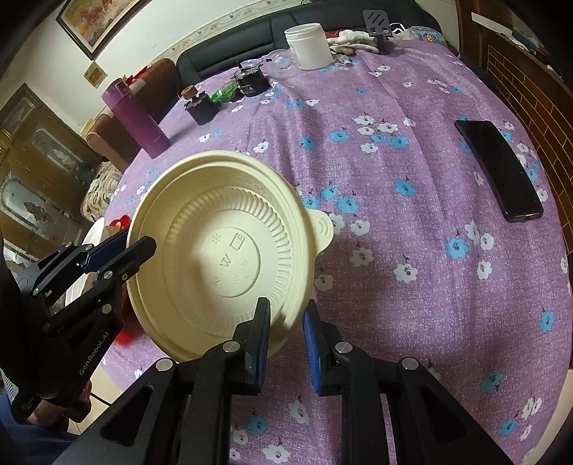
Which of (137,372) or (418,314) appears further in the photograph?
(137,372)

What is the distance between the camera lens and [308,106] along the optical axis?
294 millimetres

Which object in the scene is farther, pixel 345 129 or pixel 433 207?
pixel 345 129

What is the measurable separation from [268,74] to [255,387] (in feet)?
1.929

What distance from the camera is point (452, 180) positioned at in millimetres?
178

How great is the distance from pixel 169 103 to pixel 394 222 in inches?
74.39

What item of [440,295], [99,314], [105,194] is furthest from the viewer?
[105,194]

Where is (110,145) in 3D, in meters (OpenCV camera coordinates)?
(-1.113, -0.659, 0.982)

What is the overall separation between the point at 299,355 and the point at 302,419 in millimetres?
61

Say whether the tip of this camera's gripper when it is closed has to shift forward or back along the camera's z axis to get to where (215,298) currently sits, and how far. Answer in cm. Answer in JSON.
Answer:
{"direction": "forward", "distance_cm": 4.2}

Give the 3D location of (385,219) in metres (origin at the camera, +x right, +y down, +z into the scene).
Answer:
(0.100, -0.027, 0.196)

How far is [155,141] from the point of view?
0.405 m

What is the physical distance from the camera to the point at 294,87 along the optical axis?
35.1cm

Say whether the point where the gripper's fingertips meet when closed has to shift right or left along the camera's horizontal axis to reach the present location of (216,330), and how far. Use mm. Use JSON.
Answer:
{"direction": "left", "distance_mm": 53}

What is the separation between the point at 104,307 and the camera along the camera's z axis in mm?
95

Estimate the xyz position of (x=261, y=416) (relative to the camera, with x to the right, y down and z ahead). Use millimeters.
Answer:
(-20, 158, 158)

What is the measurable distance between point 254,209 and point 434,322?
0.174 metres

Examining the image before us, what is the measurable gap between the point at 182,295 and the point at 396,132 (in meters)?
0.307

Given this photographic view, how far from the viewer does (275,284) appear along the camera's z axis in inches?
6.17

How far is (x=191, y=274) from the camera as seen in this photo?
178mm

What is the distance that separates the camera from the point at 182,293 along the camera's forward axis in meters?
0.173

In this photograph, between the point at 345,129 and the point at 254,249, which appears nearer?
the point at 254,249

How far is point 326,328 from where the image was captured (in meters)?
0.094

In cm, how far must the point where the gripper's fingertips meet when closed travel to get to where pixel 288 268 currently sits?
3.2

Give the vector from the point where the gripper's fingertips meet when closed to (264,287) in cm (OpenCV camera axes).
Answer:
(-1.4, -0.6, 3.2)

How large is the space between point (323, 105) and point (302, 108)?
1.54 inches

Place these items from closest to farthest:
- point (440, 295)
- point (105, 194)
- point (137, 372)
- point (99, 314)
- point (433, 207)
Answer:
point (99, 314)
point (440, 295)
point (433, 207)
point (137, 372)
point (105, 194)
